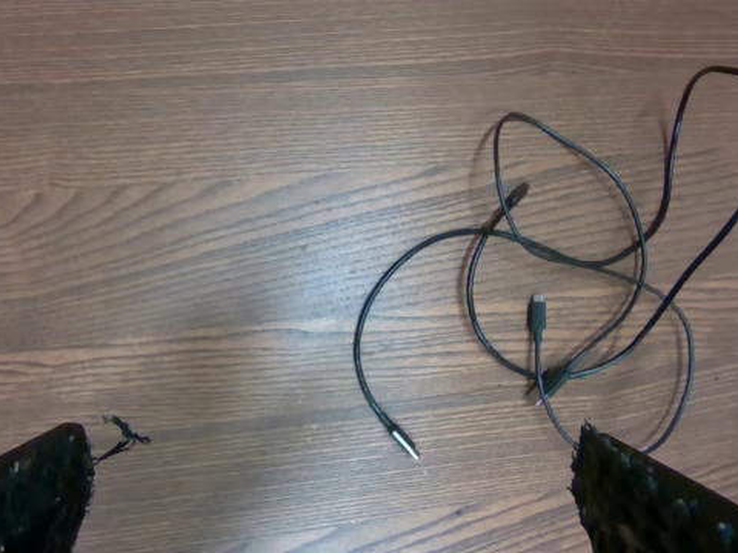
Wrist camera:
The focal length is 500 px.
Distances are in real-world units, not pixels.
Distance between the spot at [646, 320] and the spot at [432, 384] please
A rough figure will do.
Roughly 21 cm.
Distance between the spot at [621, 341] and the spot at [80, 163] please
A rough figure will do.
Roughly 48 cm.
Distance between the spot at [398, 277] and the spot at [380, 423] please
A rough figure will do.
Roughly 12 cm.
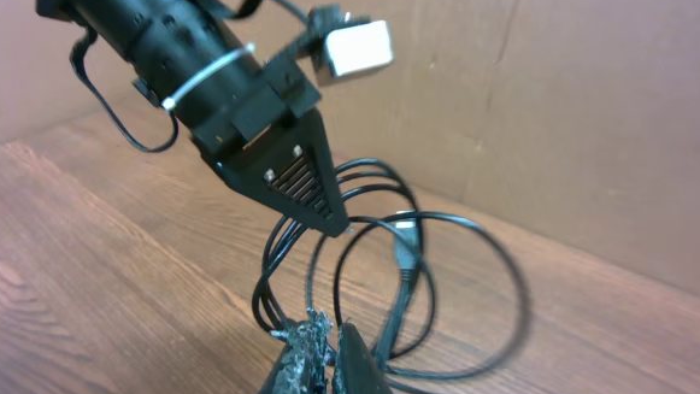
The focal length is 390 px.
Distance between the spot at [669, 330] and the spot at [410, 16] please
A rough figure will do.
Roughly 55 cm.
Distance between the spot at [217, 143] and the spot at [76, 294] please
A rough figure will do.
Roughly 48 cm.
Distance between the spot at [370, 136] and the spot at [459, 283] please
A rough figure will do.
Roughly 33 cm.
